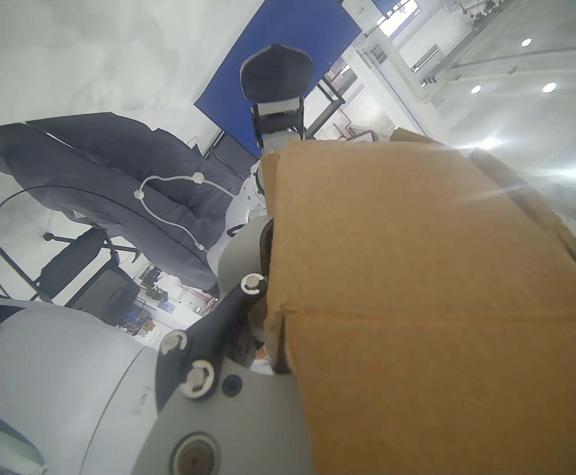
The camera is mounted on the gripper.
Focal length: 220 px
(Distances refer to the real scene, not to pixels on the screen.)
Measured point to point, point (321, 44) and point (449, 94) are 659.4 cm apart.
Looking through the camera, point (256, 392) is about 5.8 cm away.
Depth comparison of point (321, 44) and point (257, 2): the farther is point (321, 44).
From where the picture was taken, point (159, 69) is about 28.8 cm away.
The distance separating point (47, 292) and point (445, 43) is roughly 781.7 cm.
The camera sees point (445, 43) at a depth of 455.0 cm.
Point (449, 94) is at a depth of 483.9 cm.
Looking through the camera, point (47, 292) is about 101.1 cm away.
